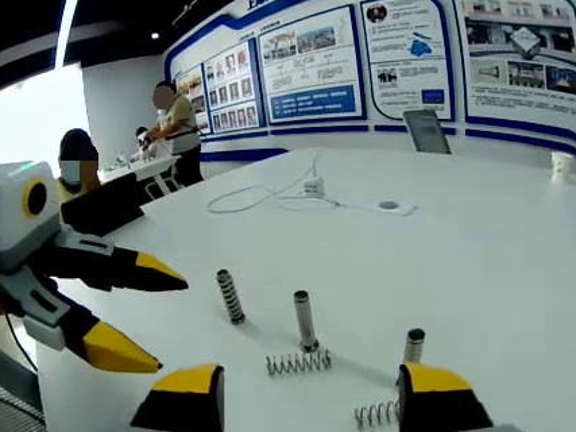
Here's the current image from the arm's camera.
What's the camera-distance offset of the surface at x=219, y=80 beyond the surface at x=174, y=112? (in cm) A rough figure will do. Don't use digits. ninety-seven centimetres
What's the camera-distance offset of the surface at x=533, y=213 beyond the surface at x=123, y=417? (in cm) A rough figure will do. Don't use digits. twenty-two centimetres
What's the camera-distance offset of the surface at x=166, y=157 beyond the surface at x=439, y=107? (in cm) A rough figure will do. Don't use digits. sixty-one centimetres
